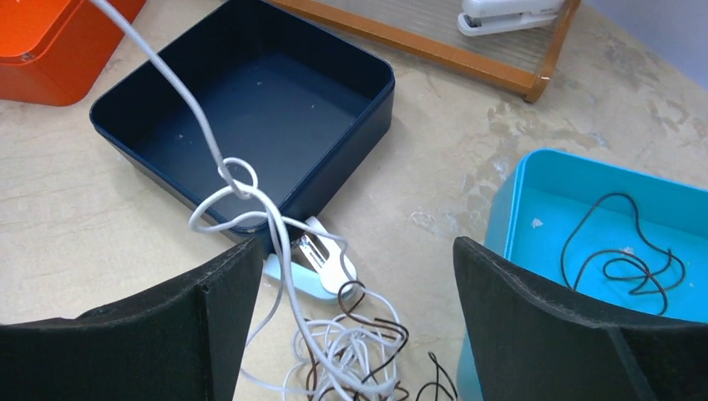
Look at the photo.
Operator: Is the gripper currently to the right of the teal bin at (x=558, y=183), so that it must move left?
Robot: No.
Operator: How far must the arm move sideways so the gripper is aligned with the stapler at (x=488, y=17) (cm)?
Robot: 13cm to the right.
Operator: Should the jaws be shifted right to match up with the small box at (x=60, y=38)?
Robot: No.
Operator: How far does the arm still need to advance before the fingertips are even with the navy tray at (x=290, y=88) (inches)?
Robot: 9in.
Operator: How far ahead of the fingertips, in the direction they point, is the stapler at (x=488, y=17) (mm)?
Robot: 283mm.
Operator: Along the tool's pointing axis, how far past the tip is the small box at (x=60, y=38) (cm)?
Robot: 24cm.
